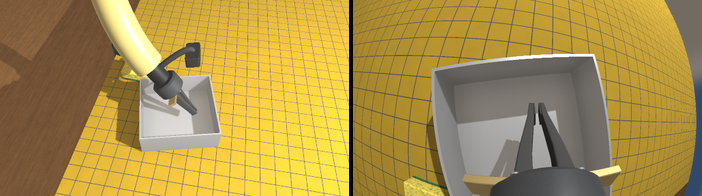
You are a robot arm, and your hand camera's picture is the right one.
**Question:** please estimate depth for the bin near (498, 112)
(in cm) Just the number.
**Answer:** 19.4

**Question:** depth of the point at (424, 106)
(in cm) Just the number.
**Answer:** 17.9

**Question:** depth from camera for the point at (403, 40)
(in cm) Just the number.
**Answer:** 18.4

**Question:** What's the camera's distance to the point at (384, 91), in cm? Just the number.
**Answer:** 16.6

**Question:** How far does the point at (506, 82) lie from the point of view of this shot, in cm? Just the number.
**Answer:** 20.2

**Question:** Work out how far the point at (639, 65) is from the camera's viewpoint. (in cm) Just the number.
**Answer:** 26.3

